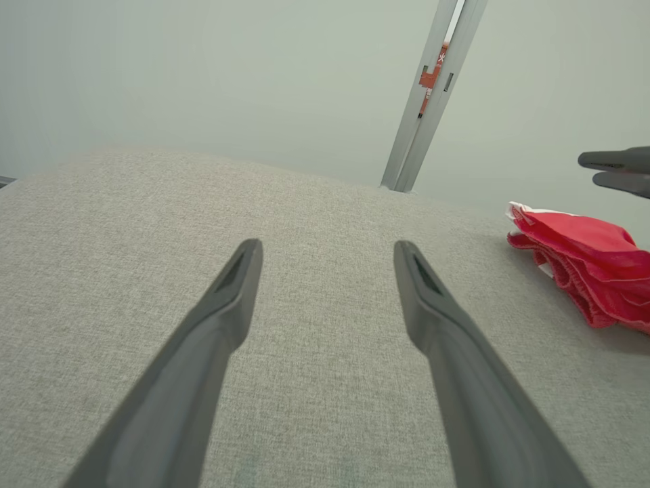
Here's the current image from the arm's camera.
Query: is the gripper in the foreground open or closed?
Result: open
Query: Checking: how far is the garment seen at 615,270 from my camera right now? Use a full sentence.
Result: The photo places the garment seen at 615,270 at a depth of 10.3in.
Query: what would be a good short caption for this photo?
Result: gripper over a grey fabric surface
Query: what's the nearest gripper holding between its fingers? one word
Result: nothing
